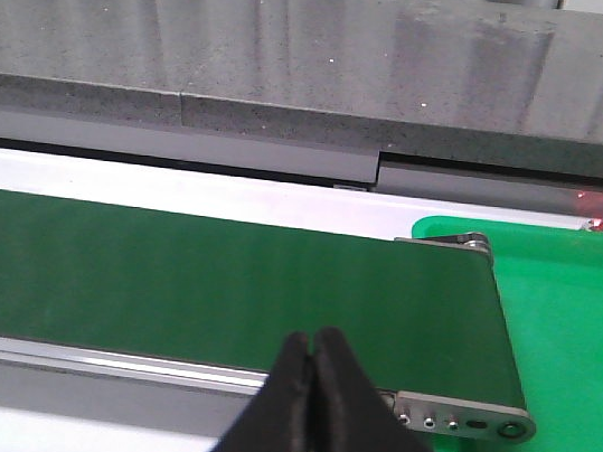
Tell me the distance from the viewpoint to the green tray at (584, 337). Reply in plain English.
Answer:
Somewhere near 46.7 cm.
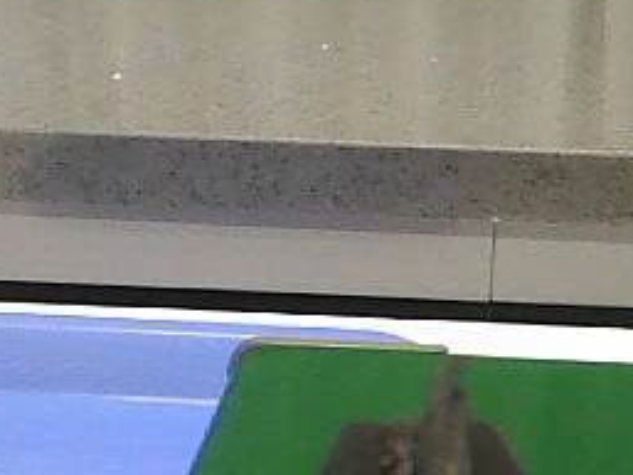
Tell me the distance from the viewpoint to pixel (309, 141). Reply in plain English.
Answer:
Somewhere near 60.6 cm.
